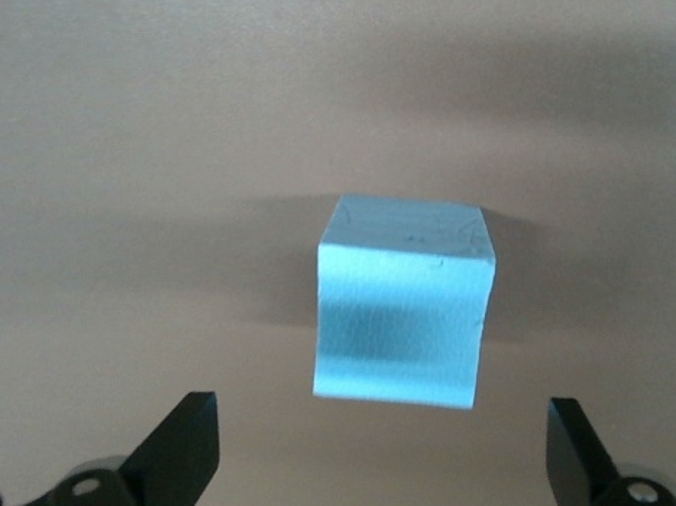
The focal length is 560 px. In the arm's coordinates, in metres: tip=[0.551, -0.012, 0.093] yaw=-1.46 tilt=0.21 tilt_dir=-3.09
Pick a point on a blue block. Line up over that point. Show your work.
Blue block: at (401, 307)
Going straight down, the gripper lands at: (389, 375)
Error right in the image ≈ 0.005 m
Error up in the image ≈ 0.026 m
Image right, in the arm's axes = (cos(yaw), sin(yaw)) = (cos(-1.46), sin(-1.46)) = (0.111, -0.994)
Image up, in the arm's axes = (-sin(yaw), cos(yaw)) = (0.994, 0.111)
Move = error right * image right + error up * image up = 0.005 * (0.111, -0.994) + 0.026 * (0.994, 0.111) = (0.026, -0.002) m
Goal = tip + move = (0.551, -0.012) + (0.026, -0.002) = (0.577, -0.014) m
Length of the move = sqrt(0.026^2 + (-0.002)^2) = 0.026 m
Already lined up (within 0.02 m)? 0.026 >= 0.02, so no
